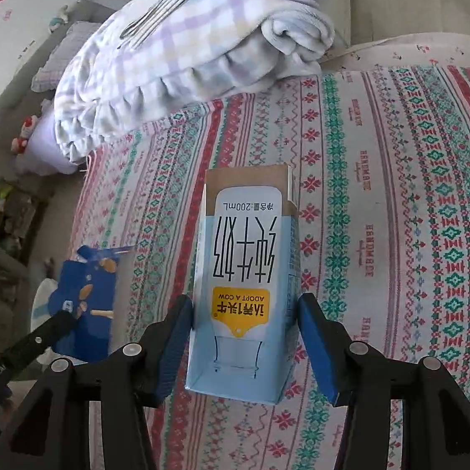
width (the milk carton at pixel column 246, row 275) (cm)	5.2
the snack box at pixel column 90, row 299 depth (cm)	18.8
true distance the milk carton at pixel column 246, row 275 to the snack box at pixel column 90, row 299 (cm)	15.5
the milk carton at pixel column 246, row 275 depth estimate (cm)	12.1
